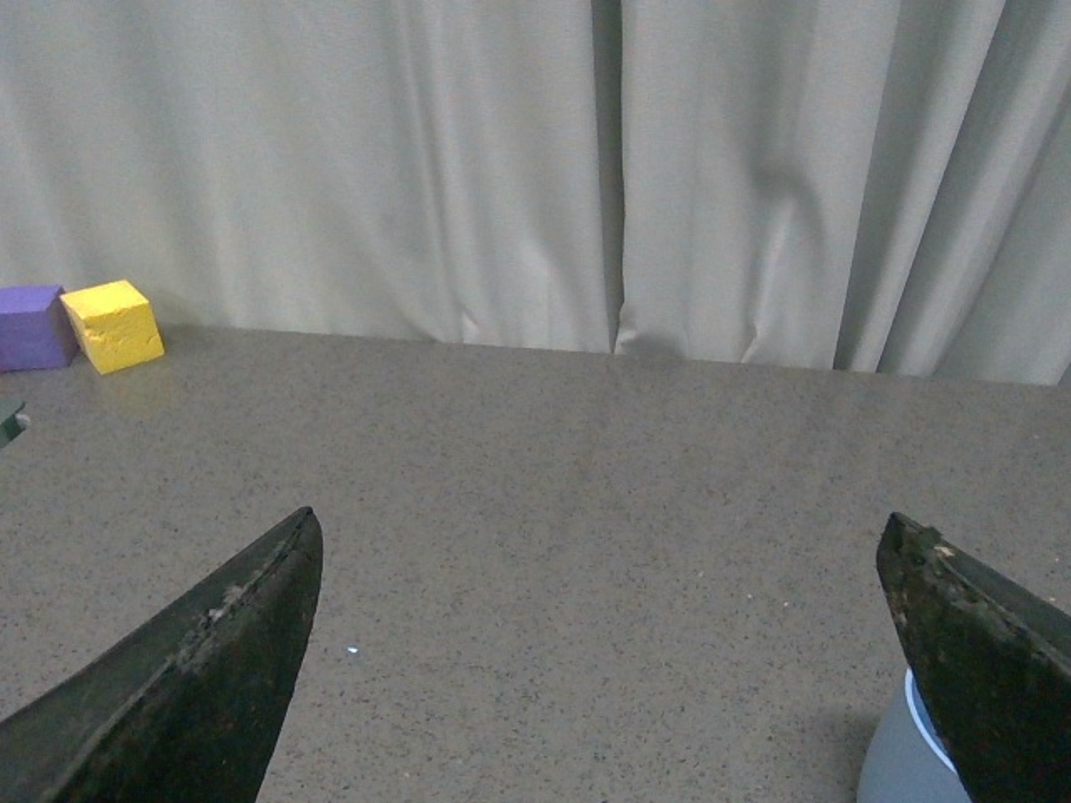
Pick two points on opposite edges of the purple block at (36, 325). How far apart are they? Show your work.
Physical size ≈ 7.6 cm
Edges: (35, 287), (39, 369)
Apparent size = √((39 − 35)² + (369 − 287)²) = 82 px
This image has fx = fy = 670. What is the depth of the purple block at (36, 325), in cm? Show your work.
Distance = focal length × physical size ÷ apparent size = 670 × 7.6 ÷ 82 = 62.1 cm
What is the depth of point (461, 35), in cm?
52.4
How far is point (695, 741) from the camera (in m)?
0.35
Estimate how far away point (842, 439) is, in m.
0.59
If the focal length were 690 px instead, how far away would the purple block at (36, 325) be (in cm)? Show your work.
Distance = focal length × physical size ÷ apparent size = 690 × 7.6 ÷ 82 = 64.0 cm
